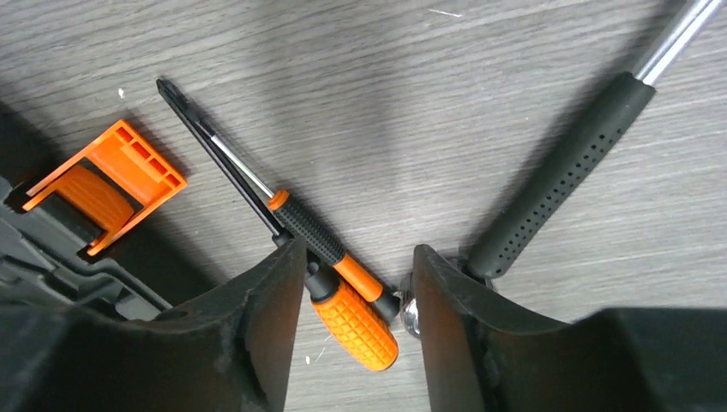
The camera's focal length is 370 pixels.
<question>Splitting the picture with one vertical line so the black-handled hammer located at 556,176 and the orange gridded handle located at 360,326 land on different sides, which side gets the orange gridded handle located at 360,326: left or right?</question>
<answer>left</answer>
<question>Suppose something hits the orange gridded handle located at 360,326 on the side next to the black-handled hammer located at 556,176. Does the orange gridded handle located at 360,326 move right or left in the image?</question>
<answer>left</answer>
